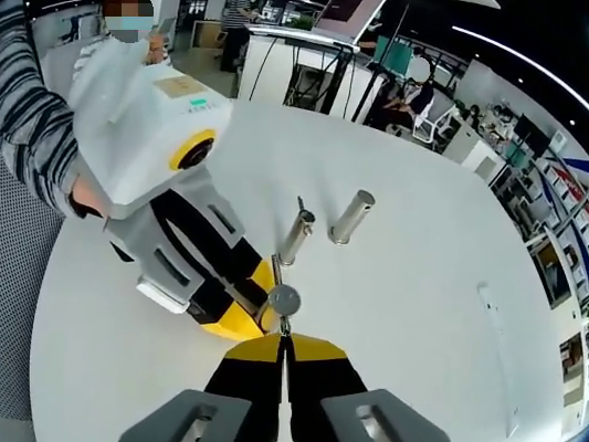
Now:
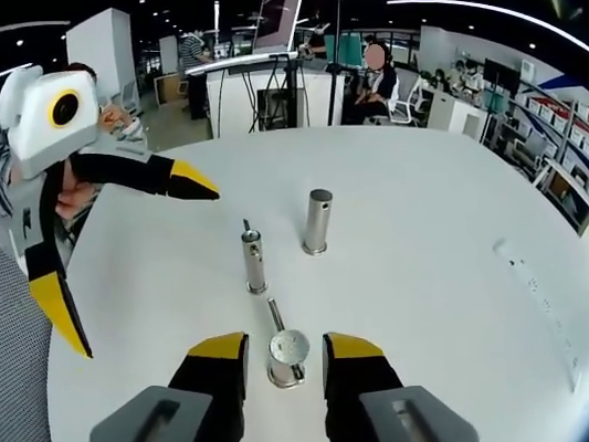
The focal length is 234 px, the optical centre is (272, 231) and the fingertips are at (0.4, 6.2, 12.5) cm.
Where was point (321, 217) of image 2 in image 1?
[358, 216]
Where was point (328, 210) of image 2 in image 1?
[367, 212]
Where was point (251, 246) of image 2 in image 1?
[306, 225]
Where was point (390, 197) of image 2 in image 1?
[406, 213]
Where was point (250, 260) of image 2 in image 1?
[297, 236]
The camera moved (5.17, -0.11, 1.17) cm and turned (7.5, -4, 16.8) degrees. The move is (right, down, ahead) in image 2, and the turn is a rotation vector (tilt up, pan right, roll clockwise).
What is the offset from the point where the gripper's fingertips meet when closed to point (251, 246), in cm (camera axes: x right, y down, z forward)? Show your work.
In image 1: (306, 225)
Lens distortion: small
Without the rotation = (306, 225) rotated by (-7.5, 4, -16.8) degrees = (324, 243)
Disparity in x = 324 - 251 = 73 px
Pixels from centre = 324 - 272 = 52 px
Depth = (focal length * move right - pixels from centre * move ahead) / disparity = (234 * 5.17 - 52 * 1.17) / 73 = (1209.78 - 60.84) / 73 = 1148.94 / 73 = 15.7 cm
Right of the camera = (x - centre x) * depth / focal length = (251 - 272) * 15.7 / 234 = -1.4 cm
Down from the camera = (y - centre y) * depth / focal length = (246 - 231) * 15.7 / 234 = 1.0 cm
From the fingertips = (right, down, depth) - fingertips = (-1.4, 1.0, 15.7) - (0.4, 6.2, 12.5) = (-1.8, -5.2, 3.2) cm
Is that point where the fingertips would close? no
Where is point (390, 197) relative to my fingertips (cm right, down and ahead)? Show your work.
In image 1: (406, 213)
Lens distortion: too large to triangulate
Depth ~ 30.3 cm
Right of the camera ~ 16.9 cm
Down from the camera ~ -5.0 cm
From the fingertips = (right, down, depth) - fingertips = (16.9, -5.0, 30.3) - (0.4, 6.2, 12.5) = (16.5, -11.2, 17.8) cm
Is that point where the fingertips would close? no
